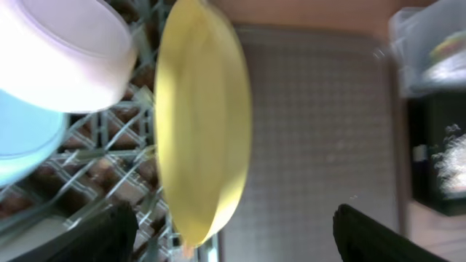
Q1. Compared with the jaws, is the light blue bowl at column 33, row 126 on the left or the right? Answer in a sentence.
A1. To grasp the light blue bowl at column 33, row 126, the jaws have to slide left.

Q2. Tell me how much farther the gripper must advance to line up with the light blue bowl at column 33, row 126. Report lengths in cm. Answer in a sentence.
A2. Along where the gripper points, the separation between its tips and the light blue bowl at column 33, row 126 is 9.9 centimeters.

